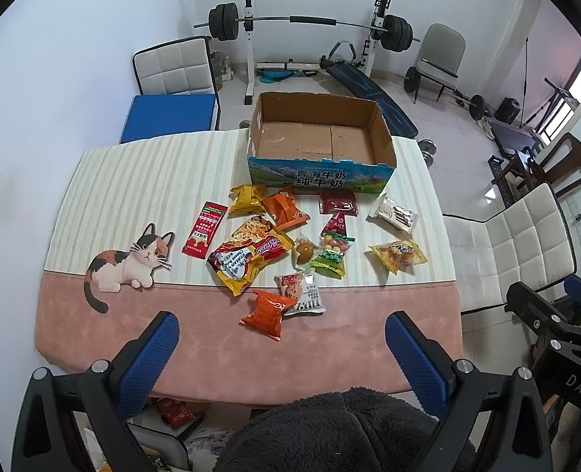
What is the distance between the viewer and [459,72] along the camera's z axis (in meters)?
1.722

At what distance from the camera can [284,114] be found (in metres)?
0.693

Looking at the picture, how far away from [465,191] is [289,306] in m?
1.763

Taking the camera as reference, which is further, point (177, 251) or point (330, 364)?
point (177, 251)

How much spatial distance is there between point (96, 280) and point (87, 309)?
90 millimetres

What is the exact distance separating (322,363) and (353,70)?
2.112 meters

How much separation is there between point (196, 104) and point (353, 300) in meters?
1.119

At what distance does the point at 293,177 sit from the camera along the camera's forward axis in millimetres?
603

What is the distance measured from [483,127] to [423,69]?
0.981 metres

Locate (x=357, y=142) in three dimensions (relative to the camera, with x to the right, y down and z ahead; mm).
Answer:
(206, -284, 709)

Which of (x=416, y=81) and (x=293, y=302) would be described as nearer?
(x=293, y=302)

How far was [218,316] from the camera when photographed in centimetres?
52.1

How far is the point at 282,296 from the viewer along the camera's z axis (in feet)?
1.770

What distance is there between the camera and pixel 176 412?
0.796 m

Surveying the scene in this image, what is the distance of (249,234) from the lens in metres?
0.587

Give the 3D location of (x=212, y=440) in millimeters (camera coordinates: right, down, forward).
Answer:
(-273, 740, 651)

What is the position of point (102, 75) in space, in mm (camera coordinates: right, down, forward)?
(-797, -696, 677)

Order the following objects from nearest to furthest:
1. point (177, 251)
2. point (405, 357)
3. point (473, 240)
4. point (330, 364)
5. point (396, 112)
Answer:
point (405, 357) < point (330, 364) < point (177, 251) < point (473, 240) < point (396, 112)

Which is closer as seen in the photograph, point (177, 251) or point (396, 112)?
point (177, 251)

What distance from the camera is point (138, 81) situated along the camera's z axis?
96.7cm

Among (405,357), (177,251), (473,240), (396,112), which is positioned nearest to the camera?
(405,357)

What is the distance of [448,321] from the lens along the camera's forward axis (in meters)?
0.526

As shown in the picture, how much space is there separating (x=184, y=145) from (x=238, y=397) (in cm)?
72.0
